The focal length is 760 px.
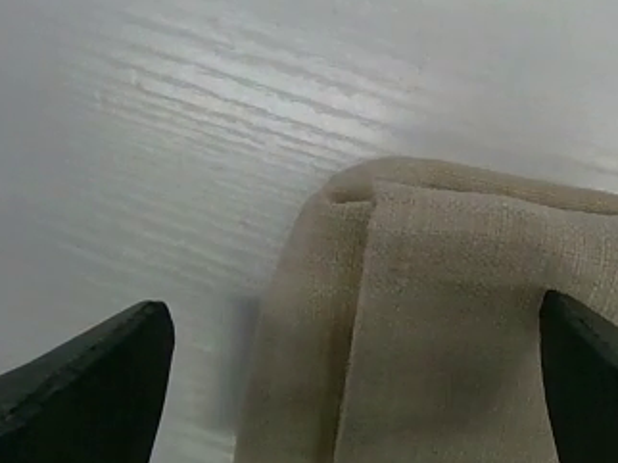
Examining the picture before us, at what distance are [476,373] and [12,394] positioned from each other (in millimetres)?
100

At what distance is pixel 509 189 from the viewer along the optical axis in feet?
0.564

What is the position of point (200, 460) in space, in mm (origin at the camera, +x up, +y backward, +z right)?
(-55, -187, -26)

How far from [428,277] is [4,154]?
10.6cm

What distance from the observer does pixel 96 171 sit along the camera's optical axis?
186 mm

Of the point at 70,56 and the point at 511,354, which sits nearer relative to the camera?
the point at 511,354

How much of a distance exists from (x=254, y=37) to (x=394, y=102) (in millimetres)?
36

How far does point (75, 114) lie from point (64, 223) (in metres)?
0.026

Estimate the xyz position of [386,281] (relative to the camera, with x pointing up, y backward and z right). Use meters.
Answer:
(-0.010, -0.160, 0.017)

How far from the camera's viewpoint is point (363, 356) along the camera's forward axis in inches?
6.55

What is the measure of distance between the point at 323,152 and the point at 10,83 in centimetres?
7.7

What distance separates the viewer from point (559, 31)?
169 mm

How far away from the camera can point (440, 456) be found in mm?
175

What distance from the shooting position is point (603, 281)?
0.157 metres

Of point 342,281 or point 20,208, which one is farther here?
point 20,208

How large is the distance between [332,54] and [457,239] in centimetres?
5.4

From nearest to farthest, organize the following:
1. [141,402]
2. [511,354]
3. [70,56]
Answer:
[141,402], [511,354], [70,56]

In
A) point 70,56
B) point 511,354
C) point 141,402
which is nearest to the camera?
point 141,402

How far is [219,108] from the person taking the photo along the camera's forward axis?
0.181 meters

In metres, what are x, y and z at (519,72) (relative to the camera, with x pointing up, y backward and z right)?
(0.037, -0.171, 0.049)

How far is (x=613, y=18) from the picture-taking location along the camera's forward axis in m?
0.167

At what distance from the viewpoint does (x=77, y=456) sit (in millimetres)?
108

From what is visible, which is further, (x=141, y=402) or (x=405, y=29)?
(x=405, y=29)
